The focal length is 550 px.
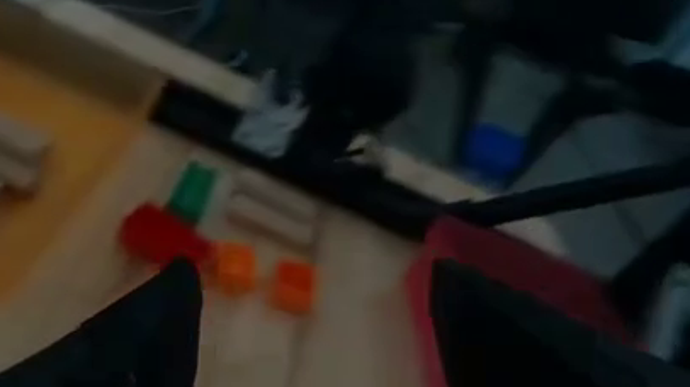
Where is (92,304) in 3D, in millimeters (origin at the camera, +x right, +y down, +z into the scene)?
(-167, 74, 345)

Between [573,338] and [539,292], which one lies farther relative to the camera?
[539,292]

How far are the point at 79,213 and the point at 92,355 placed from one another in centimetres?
37.6

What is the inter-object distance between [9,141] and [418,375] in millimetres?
364

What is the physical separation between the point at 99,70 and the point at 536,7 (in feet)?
1.220

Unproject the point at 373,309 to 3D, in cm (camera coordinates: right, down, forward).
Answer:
(2.2, 10.0, 47.8)

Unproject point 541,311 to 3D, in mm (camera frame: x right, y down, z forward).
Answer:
(29, 18, 86)

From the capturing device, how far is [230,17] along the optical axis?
9.710ft

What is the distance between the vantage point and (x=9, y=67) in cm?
47.7

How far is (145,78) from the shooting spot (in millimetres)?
484

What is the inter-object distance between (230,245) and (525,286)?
1.033 feet

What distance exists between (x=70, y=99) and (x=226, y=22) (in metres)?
2.593

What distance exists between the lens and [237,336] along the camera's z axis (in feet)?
1.266

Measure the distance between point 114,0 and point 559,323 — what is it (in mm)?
2882

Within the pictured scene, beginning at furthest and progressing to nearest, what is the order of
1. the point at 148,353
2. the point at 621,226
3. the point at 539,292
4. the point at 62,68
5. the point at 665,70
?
the point at 621,226, the point at 539,292, the point at 62,68, the point at 665,70, the point at 148,353

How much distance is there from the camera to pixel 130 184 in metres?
0.449

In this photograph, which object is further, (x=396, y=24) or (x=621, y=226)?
(x=621, y=226)

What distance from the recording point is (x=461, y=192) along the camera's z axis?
71.1 centimetres

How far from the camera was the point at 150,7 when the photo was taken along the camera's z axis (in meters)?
2.679

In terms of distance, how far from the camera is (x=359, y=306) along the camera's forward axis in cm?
47.4

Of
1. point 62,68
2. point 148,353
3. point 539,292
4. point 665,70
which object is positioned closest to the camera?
point 148,353

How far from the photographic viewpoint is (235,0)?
3116mm
